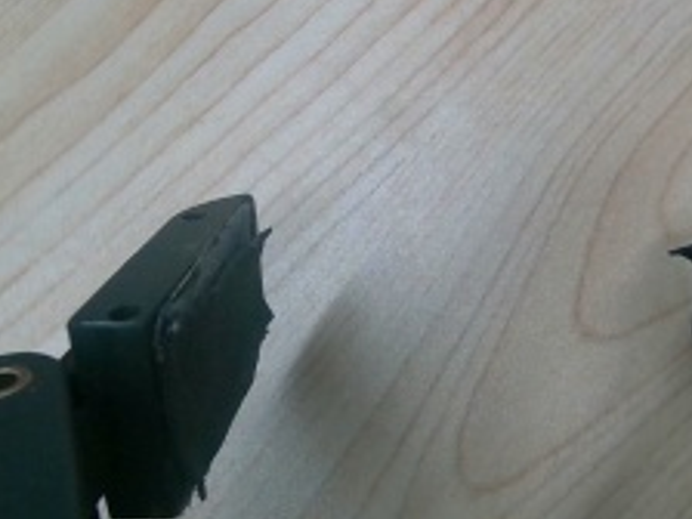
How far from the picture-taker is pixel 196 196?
0.131 m

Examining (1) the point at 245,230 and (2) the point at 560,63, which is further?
(2) the point at 560,63

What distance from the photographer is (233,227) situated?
0.092 m

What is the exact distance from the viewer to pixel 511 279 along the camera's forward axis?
110mm

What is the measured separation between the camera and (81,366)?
0.072 meters

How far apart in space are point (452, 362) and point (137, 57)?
0.092 metres

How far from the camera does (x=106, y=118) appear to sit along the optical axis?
0.465ft

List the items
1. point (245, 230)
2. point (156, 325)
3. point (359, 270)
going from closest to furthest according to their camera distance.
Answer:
point (156, 325) → point (245, 230) → point (359, 270)

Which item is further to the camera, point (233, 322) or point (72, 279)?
point (72, 279)

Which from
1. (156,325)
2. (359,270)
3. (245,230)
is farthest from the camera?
(359,270)

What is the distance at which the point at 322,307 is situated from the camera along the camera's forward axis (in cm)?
11.7

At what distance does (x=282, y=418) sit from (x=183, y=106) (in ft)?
0.216

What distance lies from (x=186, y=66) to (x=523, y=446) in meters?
0.099

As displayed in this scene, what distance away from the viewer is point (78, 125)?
143mm

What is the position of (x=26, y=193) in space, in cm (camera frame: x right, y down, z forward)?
(-6.2, -1.3, 14.1)

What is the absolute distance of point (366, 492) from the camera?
0.345ft

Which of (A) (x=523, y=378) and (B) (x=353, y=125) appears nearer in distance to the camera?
(A) (x=523, y=378)

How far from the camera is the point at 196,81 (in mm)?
139

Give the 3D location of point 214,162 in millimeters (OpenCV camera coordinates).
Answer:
(-24, -19, 132)

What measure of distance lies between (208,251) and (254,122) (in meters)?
0.054

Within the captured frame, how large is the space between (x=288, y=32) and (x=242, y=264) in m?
0.065

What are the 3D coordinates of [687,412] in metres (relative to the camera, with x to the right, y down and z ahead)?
(0.052, 0.023, 0.096)

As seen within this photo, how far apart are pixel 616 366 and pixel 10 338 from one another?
10.7 cm
